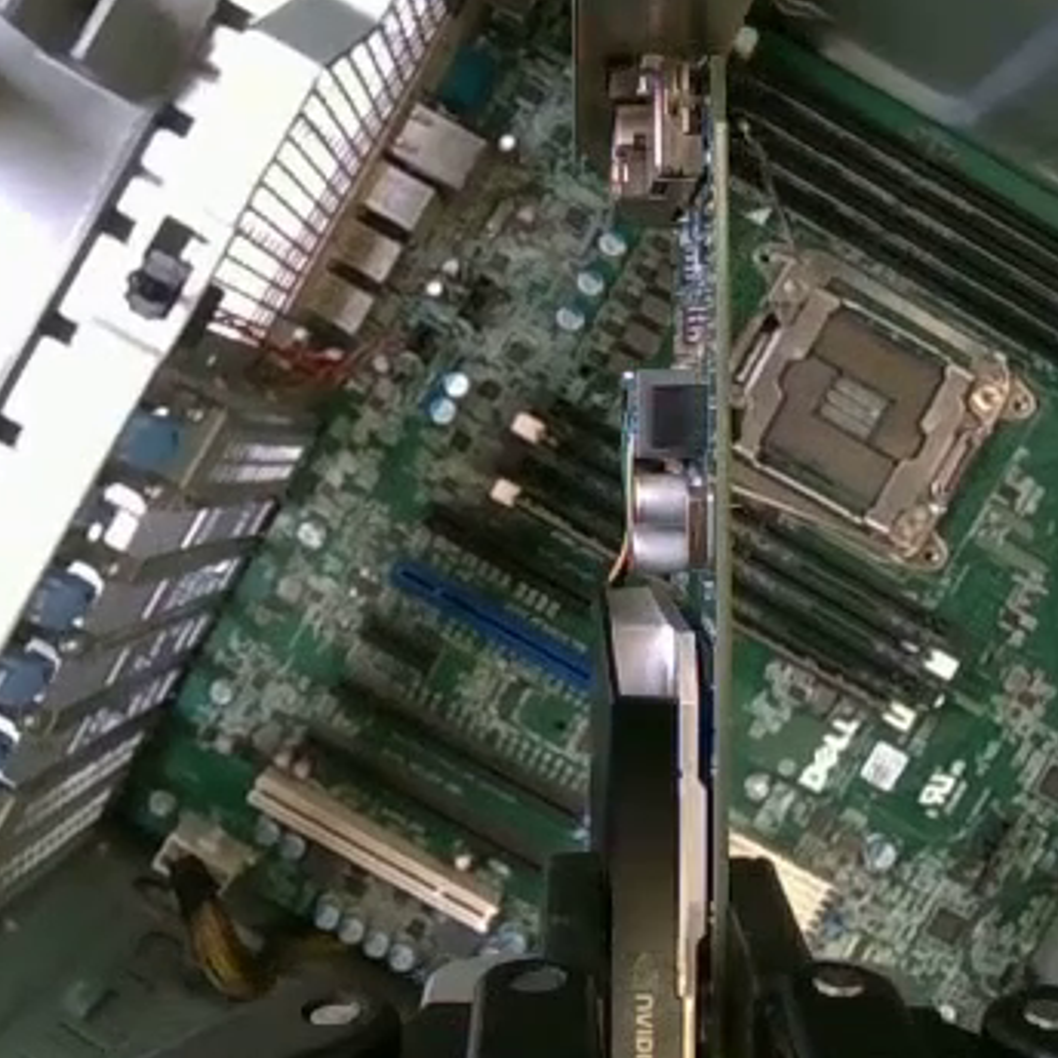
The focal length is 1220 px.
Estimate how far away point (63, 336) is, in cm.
40.7
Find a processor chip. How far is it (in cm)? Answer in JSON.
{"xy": [868, 416], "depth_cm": 38.5}
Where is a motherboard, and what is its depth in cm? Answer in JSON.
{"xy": [1025, 453], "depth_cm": 38.7}
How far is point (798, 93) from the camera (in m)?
0.38
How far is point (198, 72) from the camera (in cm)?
40.1
